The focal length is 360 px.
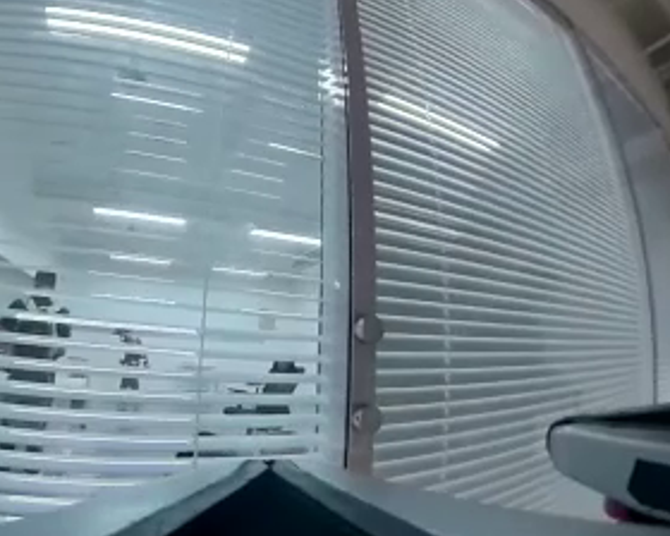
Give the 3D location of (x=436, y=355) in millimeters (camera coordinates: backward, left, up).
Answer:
(-398, -115, -96)

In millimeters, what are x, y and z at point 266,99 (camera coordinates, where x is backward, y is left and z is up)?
(-364, 68, 181)

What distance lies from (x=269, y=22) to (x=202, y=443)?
0.464 metres

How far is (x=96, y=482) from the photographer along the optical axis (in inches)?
8.19

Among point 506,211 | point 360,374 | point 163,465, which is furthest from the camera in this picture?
point 506,211

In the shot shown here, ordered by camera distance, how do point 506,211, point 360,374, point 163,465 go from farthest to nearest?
1. point 506,211
2. point 360,374
3. point 163,465

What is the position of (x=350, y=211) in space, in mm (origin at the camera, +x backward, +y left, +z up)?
(-386, -17, 60)

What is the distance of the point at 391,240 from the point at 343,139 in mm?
126

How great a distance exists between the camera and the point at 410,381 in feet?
1.222

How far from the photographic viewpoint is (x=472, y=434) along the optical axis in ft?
1.329

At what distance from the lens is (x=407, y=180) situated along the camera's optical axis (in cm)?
43.4

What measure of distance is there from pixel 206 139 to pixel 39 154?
0.504ft

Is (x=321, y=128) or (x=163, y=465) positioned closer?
(x=163, y=465)

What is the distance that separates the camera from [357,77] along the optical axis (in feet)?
1.424

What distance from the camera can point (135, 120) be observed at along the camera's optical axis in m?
0.291

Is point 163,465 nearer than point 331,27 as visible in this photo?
Yes

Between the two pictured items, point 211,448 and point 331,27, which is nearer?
point 211,448

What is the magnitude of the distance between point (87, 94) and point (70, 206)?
118mm

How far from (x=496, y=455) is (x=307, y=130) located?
1.494 ft

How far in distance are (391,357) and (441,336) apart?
0.077 m

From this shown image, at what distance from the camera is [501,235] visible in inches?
19.86

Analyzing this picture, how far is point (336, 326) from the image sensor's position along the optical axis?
34.4 centimetres

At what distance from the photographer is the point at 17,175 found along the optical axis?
225mm
